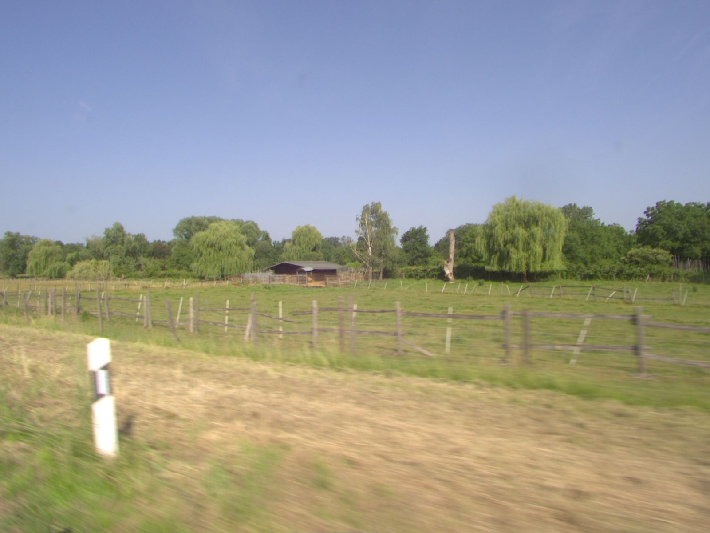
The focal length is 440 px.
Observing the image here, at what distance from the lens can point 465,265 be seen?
76.0 metres

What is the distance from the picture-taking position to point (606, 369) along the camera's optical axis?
9928 millimetres

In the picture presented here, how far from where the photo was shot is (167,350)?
10217 mm

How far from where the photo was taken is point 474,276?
247ft

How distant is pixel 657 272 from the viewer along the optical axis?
62567 mm

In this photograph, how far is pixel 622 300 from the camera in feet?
129

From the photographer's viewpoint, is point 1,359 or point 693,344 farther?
point 693,344

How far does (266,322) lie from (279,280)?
174 ft

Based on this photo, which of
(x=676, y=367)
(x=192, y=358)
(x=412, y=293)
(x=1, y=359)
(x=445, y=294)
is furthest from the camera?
(x=412, y=293)

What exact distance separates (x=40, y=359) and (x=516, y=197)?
70.1m

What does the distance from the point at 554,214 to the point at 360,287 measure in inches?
1176

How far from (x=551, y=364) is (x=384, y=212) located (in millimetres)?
70521

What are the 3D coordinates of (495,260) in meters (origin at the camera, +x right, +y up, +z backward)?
(21.31, 0.85, -67.09)

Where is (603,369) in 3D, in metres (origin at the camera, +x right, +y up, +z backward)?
(5.59, -2.23, -9.98)

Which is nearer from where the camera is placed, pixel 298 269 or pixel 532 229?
pixel 532 229

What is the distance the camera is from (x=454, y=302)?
39608 millimetres

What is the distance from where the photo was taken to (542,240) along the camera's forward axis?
208ft

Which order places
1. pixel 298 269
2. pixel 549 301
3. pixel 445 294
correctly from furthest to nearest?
pixel 298 269, pixel 445 294, pixel 549 301

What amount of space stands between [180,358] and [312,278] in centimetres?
6891

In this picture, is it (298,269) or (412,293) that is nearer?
(412,293)

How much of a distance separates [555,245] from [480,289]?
52.5 feet

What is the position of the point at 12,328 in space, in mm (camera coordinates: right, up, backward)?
(-11099, -1933, -13726)

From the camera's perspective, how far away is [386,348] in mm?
13665
